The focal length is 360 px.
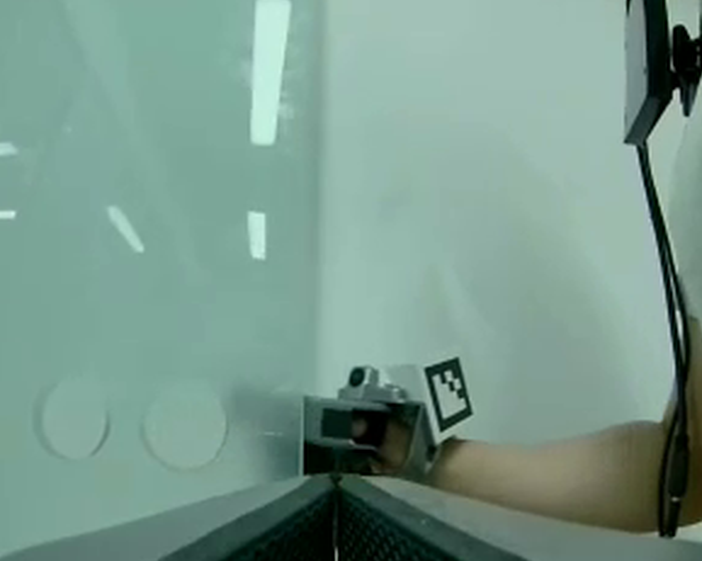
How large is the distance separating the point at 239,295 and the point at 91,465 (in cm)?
29.5

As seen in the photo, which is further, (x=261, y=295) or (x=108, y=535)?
(x=261, y=295)

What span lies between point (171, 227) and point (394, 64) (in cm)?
45.6

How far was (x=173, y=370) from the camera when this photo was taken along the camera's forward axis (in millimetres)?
419

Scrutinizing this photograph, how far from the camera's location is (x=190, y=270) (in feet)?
1.497

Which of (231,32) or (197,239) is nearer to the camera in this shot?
(197,239)

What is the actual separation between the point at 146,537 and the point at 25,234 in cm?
58.6

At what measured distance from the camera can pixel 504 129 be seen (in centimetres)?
55.6

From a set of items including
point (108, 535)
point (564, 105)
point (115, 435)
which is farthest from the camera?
point (564, 105)

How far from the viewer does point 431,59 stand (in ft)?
1.955

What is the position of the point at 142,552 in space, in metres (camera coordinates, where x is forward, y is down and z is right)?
(0.058, 0.056, -0.043)

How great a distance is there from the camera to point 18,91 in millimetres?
494

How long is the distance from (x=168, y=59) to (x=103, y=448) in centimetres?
63.2

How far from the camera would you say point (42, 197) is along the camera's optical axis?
451 mm

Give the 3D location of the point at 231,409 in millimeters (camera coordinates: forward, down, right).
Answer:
(416, 157, -145)

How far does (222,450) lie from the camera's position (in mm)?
400

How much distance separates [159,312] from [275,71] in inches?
16.99

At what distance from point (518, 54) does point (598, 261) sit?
1.381 feet

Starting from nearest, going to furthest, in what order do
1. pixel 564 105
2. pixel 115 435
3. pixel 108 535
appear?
pixel 108 535
pixel 115 435
pixel 564 105

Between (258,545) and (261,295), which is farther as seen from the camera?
(261,295)

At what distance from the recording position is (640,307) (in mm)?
489

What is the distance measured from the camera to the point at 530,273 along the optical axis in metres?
0.490

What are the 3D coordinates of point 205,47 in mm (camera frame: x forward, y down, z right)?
(573, -424, -257)
